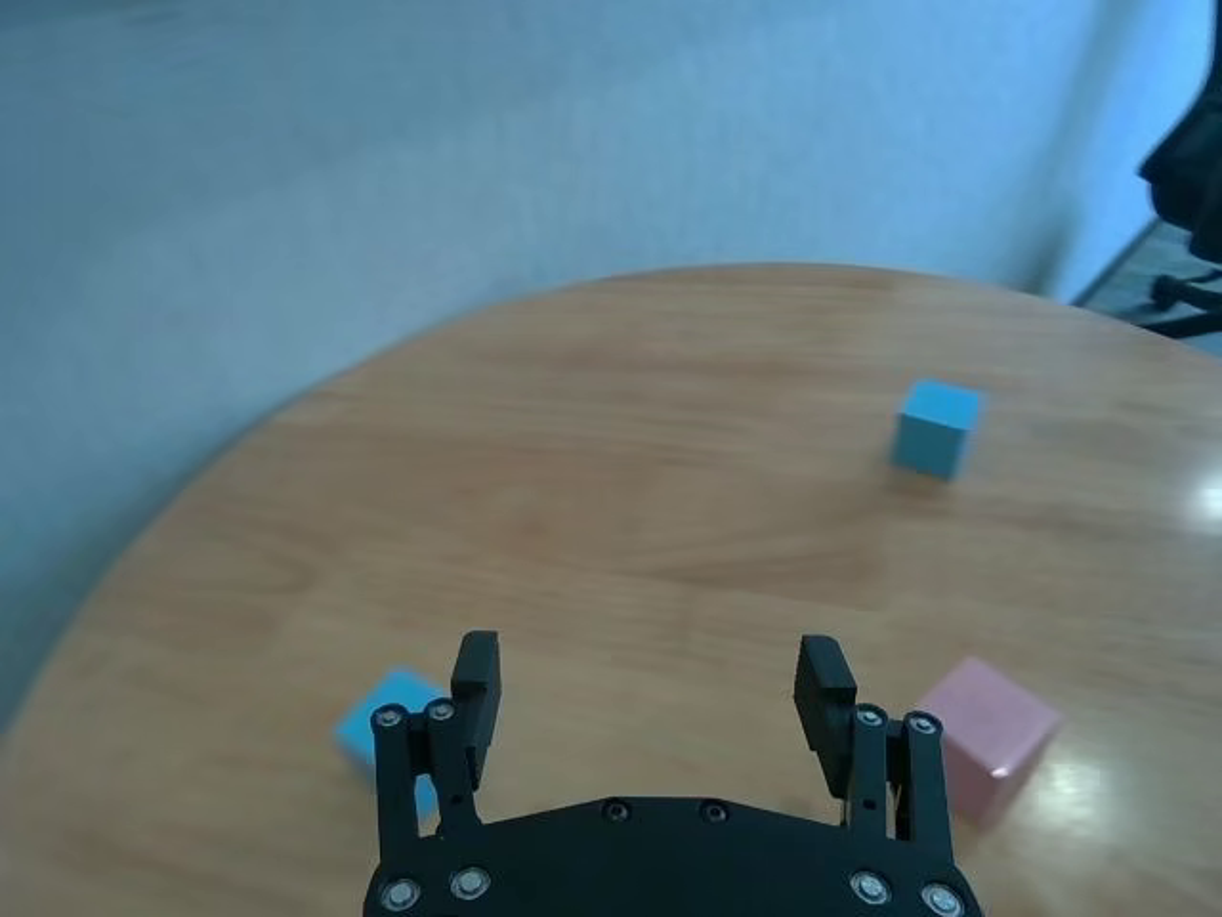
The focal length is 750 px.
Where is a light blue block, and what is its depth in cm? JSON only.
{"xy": [405, 688], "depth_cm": 25.0}
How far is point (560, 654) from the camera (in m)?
0.291
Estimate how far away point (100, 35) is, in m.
0.331
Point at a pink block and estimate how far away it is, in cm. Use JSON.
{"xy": [999, 726], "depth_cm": 21.8}
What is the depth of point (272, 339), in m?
0.440
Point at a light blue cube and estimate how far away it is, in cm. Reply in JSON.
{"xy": [940, 415], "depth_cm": 33.3}
